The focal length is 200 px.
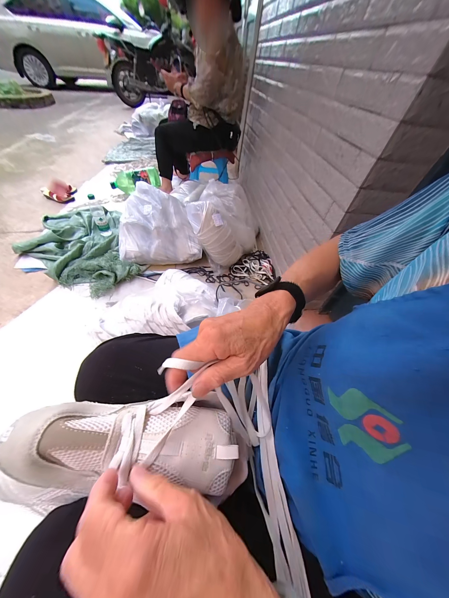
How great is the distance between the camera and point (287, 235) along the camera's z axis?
2.945ft

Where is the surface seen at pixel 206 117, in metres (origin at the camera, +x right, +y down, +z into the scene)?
(-0.114, -1.178, 1.296)

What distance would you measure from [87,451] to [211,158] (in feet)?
5.774

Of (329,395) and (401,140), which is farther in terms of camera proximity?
(401,140)

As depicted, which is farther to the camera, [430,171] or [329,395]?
[430,171]

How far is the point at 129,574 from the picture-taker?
103mm

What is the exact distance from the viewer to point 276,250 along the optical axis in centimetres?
104.6

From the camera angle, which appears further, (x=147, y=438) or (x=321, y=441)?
(x=321, y=441)

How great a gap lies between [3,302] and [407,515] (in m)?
1.324

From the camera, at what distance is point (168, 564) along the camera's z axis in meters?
0.107

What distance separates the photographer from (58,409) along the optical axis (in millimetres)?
185

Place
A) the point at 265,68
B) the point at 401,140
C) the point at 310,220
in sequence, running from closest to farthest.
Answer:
the point at 401,140, the point at 310,220, the point at 265,68

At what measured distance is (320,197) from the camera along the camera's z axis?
67.5cm

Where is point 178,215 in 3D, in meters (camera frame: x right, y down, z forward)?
(-0.240, -0.434, 1.043)

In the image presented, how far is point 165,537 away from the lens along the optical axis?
114mm

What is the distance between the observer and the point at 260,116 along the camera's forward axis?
138.9 centimetres

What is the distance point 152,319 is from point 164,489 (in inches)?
21.90

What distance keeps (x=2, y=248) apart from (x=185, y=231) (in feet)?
3.408

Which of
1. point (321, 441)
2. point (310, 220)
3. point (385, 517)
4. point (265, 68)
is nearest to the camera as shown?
point (385, 517)

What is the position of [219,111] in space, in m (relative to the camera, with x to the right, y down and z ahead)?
(-0.033, -1.221, 1.300)

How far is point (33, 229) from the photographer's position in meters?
1.260

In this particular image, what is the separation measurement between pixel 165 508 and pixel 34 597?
121mm

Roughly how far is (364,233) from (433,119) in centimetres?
40.2
